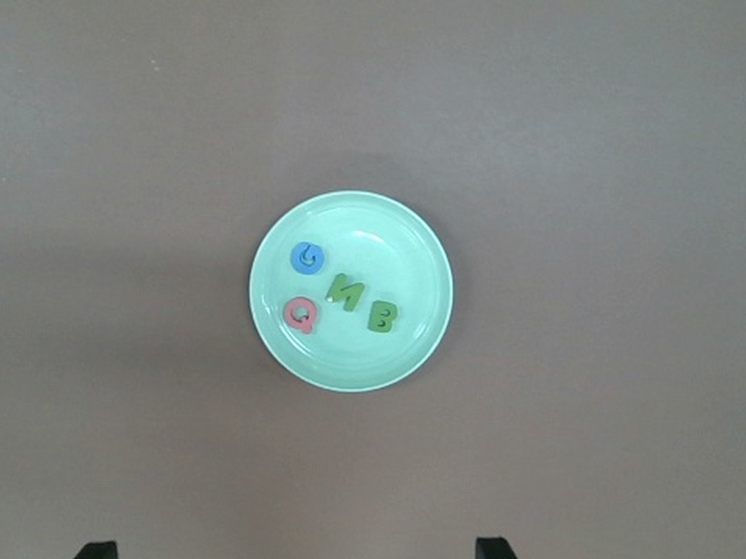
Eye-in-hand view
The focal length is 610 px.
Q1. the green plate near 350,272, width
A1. 199 mm

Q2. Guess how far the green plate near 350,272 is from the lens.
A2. 608 mm

